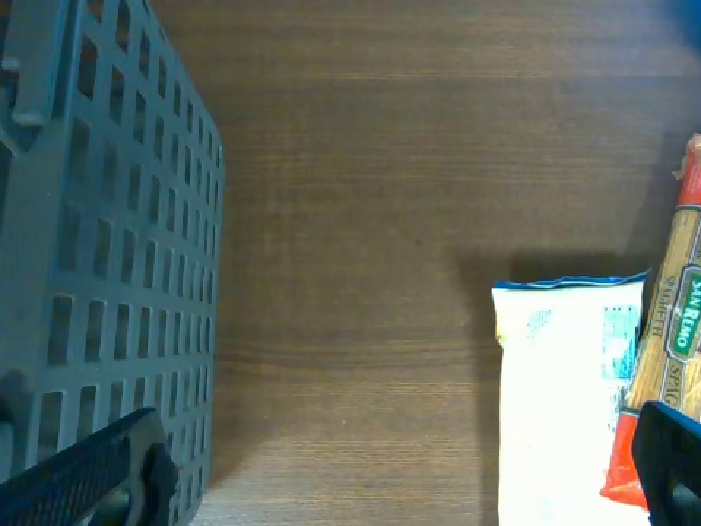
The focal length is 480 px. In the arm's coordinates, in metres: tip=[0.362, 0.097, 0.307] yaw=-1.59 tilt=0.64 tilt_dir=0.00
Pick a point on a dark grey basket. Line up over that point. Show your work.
Dark grey basket: pixel (101, 316)
Spot straight below the gripper: (408, 372)
Offset right in the image ≈ -0.140 m
Offset up in the image ≈ 0.030 m
Image right, in the arm's axes = (cos(yaw), sin(yaw)) = (cos(-1.59), sin(-1.59)) = (-0.019, -1.000)
Image up, in the arm's axes = (-sin(yaw), cos(yaw)) = (1.000, -0.019)
Move = offset right × image right + offset up × image up = -0.140 × (-0.019, -1.000) + 0.030 × (1.000, -0.019) = (0.033, 0.139) m
Target = tip + move = (0.362, 0.097) + (0.033, 0.139) = (0.395, 0.236) m
Distance to move = √(0.033² + 0.139²) = 0.143 m
Lined up before moving (within 0.02 m)? 0.143 ≥ 0.02, so no
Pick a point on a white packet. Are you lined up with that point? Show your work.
White packet: pixel (568, 316)
Spot straight below the gripper: (408, 372)
Offset right in the image ≈ 0.129 m
Offset up in the image ≈ 0.046 m
Image right, in the arm's axes = (cos(yaw), sin(yaw)) = (cos(-1.59), sin(-1.59)) = (-0.019, -1.000)
Image up, in the arm's axes = (-sin(yaw), cos(yaw)) = (1.000, -0.019)
Move = offset right × image right + offset up × image up = 0.129 × (-0.019, -1.000) + 0.046 × (1.000, -0.019) = (0.044, -0.130) m
Target = tip + move = (0.362, 0.097) + (0.044, -0.130) = (0.406, -0.033) m
Distance to move = √(0.044² + (-0.130)²) = 0.137 m
Lined up (within 0.02 m)? 0.137 ≥ 0.02, so no
